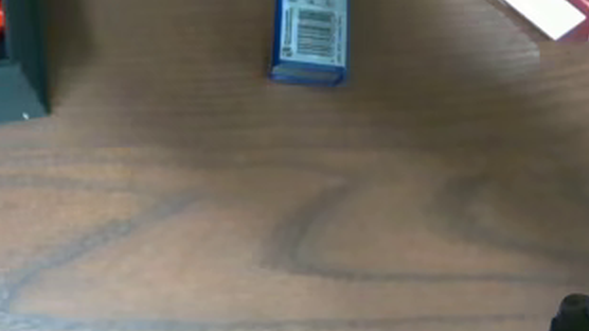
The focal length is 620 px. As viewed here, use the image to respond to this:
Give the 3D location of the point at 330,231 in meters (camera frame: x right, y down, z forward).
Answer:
(0.018, 0.034, 0.322)

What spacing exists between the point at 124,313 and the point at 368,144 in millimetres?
152

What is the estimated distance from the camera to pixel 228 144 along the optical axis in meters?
0.317

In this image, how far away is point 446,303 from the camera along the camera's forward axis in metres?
0.329

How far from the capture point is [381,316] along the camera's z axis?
32.0cm

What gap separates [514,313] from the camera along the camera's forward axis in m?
0.337

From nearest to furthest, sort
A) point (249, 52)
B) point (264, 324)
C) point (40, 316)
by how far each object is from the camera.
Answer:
point (40, 316), point (264, 324), point (249, 52)

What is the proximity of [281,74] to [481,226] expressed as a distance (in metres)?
0.135

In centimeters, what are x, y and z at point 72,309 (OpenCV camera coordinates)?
(-10.4, 6.7, 28.5)

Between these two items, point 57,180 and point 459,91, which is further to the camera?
point 459,91

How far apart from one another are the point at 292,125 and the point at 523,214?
0.136 m

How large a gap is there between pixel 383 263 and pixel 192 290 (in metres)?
0.099

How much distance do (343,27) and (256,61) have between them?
5.0 cm

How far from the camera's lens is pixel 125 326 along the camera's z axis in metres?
0.290

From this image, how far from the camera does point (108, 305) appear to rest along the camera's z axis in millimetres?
289

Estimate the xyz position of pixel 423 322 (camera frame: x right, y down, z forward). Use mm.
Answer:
(64, 79, 324)

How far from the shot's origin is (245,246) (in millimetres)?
310

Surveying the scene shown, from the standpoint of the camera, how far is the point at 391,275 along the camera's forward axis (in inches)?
12.79

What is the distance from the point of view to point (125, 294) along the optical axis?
11.50 inches

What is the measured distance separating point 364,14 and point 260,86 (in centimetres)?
7.6

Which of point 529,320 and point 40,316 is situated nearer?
point 40,316

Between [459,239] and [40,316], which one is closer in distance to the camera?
[40,316]

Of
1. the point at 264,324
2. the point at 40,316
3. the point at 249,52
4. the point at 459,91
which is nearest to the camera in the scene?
the point at 40,316
